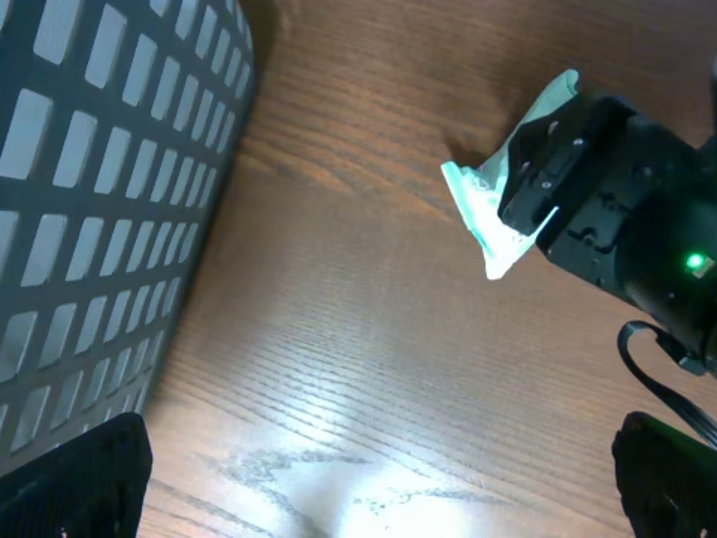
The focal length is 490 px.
Side offset from my fingertips to the grey basket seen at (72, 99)? Use metres. No need to be exact.
0.10 metres to the left
If I want the jaws centered on the grey basket vertically in the wrist view, how far up or down do I go? Use metres. No need to be exact.
0.05 metres up
How far ahead, along the approach direction, is the grey basket from the gripper fingers? Use metres. No need to be exact.
About 0.10 metres
